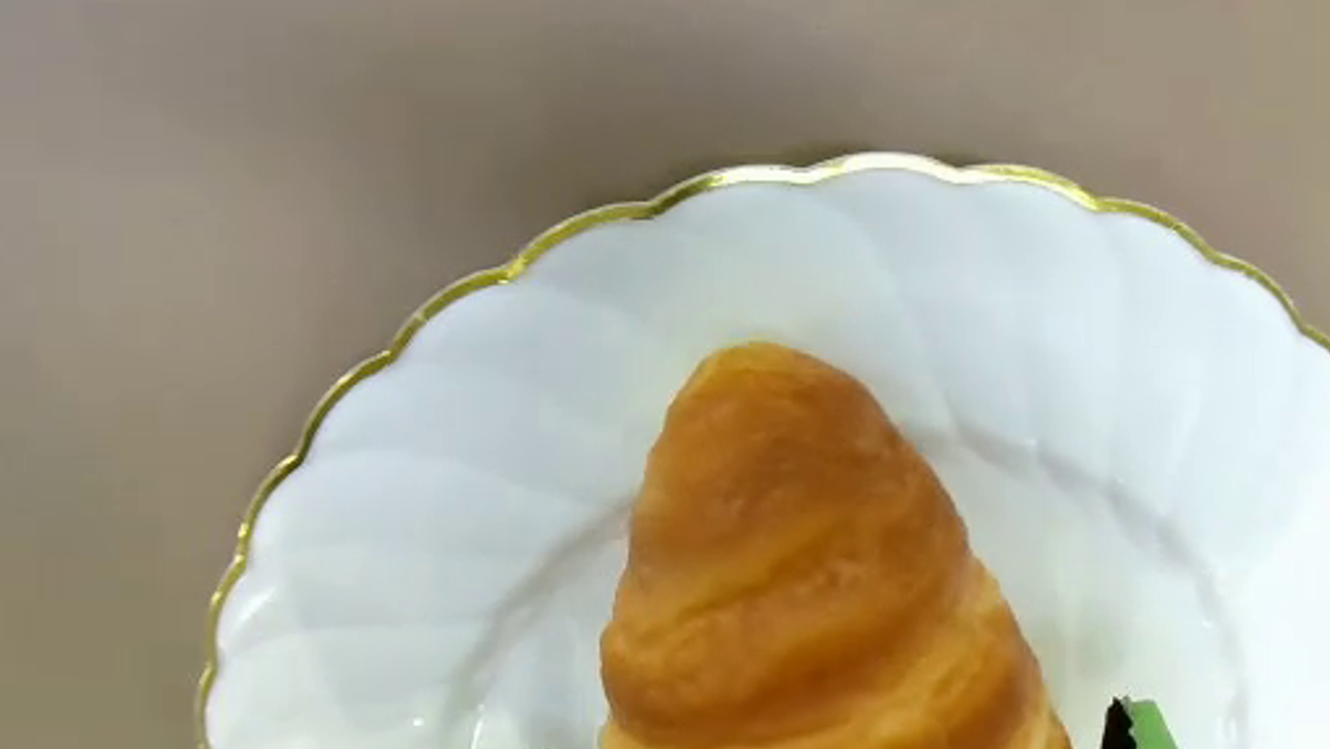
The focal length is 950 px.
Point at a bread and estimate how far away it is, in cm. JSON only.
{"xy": [833, 713], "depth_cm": 10.7}
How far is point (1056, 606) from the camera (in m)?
0.143
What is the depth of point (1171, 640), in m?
0.146
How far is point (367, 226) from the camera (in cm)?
12.5
